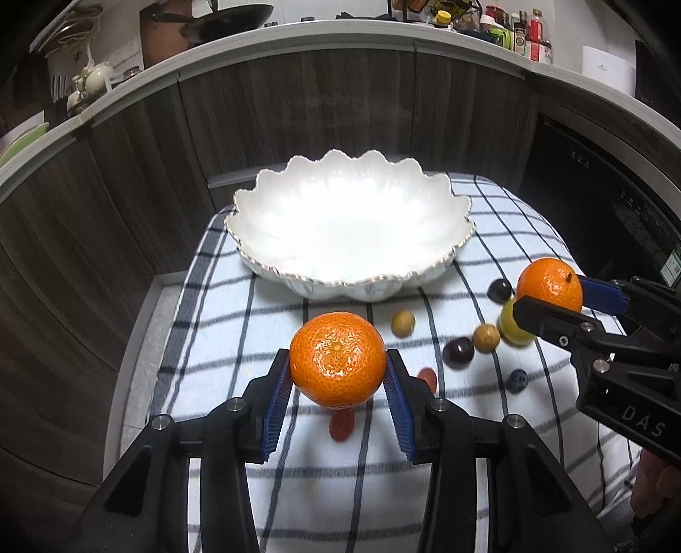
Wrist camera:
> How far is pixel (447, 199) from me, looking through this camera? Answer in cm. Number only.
30.4
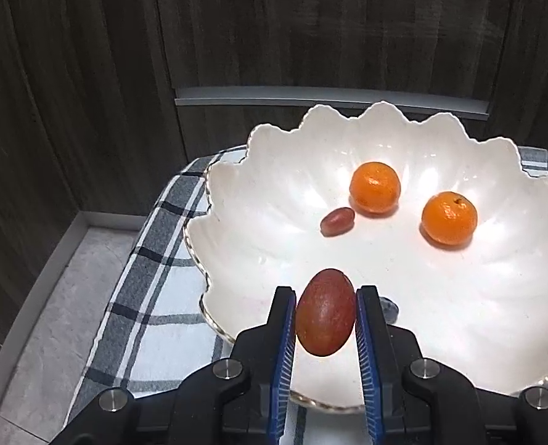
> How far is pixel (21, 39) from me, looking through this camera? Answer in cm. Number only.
62.4
